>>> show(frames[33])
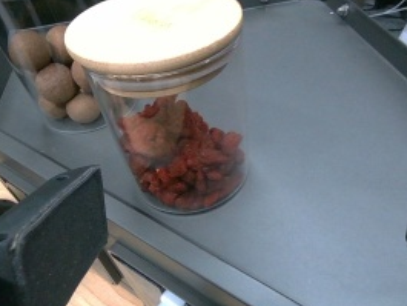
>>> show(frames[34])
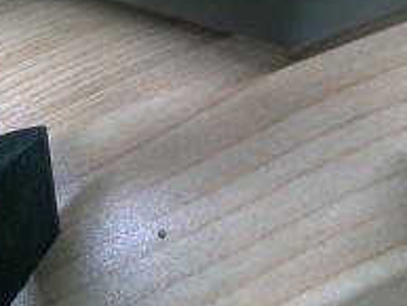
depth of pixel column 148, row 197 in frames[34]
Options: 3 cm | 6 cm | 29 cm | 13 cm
13 cm
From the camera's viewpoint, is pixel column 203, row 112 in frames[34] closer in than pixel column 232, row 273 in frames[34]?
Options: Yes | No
No
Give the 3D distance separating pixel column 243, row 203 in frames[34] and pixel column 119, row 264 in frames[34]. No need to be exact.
4 cm
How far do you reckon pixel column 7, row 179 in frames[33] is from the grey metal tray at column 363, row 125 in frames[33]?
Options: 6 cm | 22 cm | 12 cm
22 cm
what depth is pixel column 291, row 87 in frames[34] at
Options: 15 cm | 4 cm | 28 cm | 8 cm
15 cm
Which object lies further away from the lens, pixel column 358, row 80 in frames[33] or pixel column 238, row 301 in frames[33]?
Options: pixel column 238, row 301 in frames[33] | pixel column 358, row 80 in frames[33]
pixel column 358, row 80 in frames[33]
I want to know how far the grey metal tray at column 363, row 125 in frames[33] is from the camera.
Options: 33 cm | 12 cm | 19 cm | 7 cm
19 cm
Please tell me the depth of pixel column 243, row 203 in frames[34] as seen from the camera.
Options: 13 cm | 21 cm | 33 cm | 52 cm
13 cm
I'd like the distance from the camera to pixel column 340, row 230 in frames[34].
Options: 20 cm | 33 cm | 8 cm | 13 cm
13 cm
